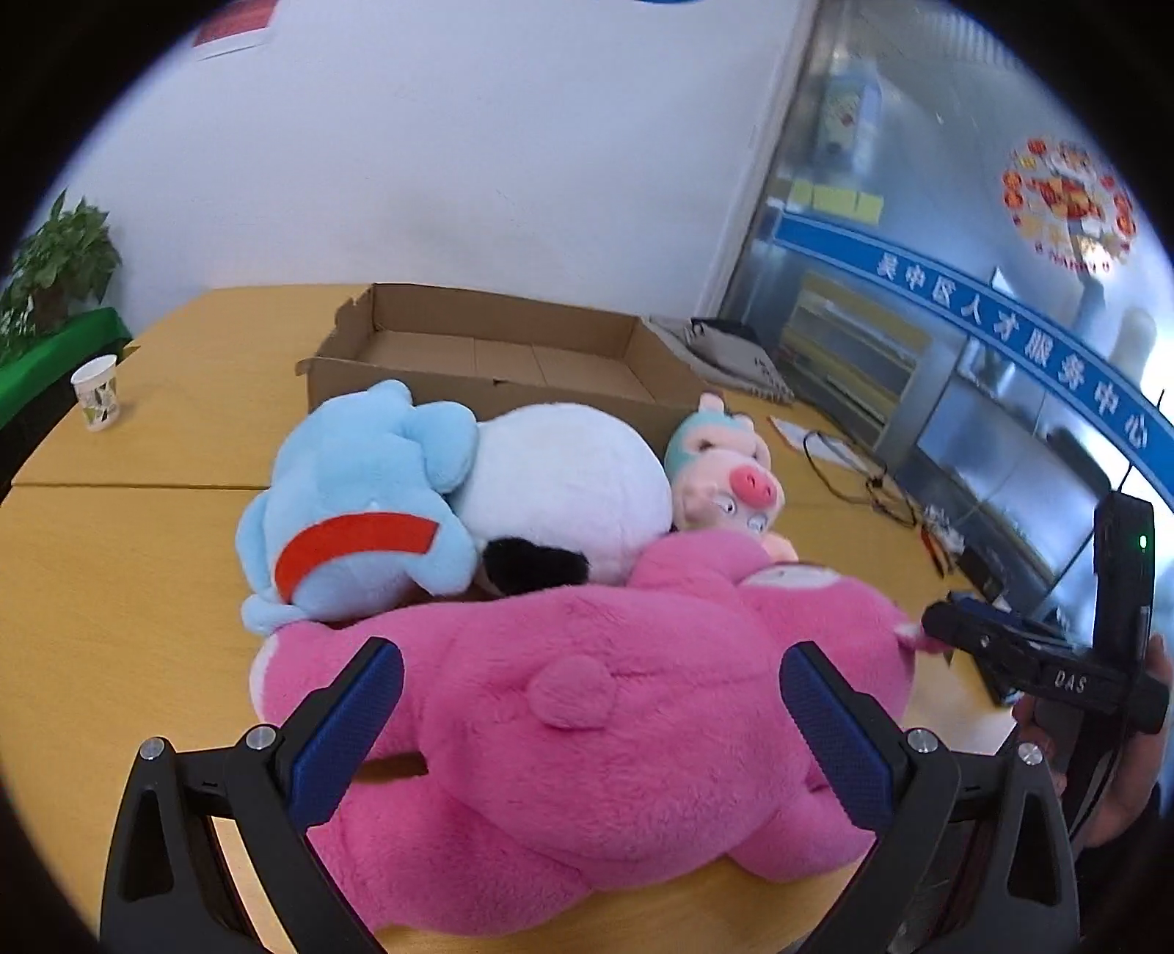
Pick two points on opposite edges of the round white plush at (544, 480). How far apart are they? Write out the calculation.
Real size ≈ 12.9 cm
Endpoints: (475, 459), (671, 518)
Size in pixels = √((671 - 475)² + (518 - 459)²) = 205 px
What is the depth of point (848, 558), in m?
0.456
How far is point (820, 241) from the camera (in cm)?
85.1
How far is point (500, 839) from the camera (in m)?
0.125
